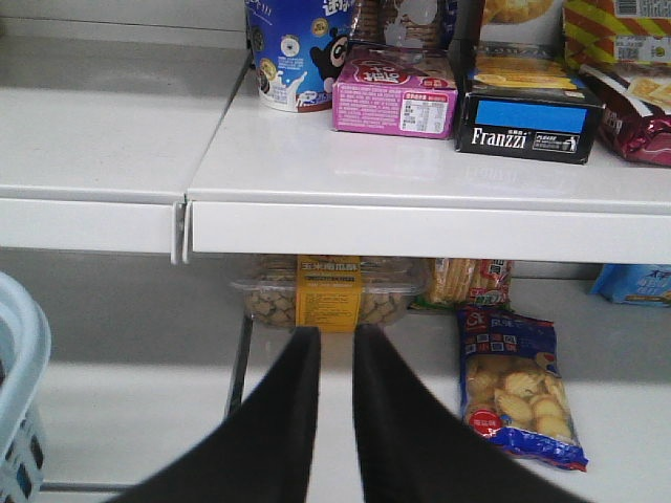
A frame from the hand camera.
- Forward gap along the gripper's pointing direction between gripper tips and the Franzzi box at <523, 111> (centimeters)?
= 23.5
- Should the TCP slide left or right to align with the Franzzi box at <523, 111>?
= right
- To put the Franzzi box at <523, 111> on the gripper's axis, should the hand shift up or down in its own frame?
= up
